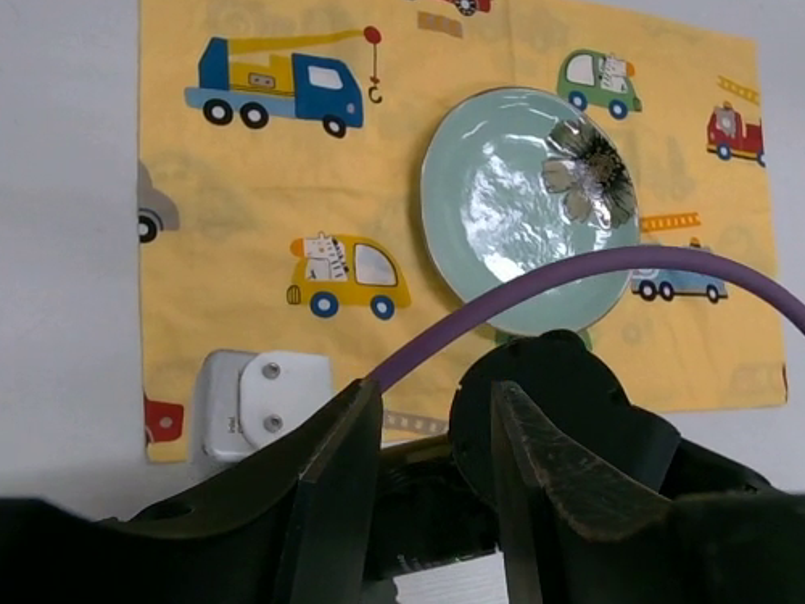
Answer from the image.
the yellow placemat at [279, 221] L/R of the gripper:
Left.
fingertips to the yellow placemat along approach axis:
24 cm.
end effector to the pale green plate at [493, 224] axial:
28 cm.
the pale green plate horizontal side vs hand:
Right.
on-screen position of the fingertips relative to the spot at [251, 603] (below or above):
Above.
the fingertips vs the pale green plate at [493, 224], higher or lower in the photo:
Lower.
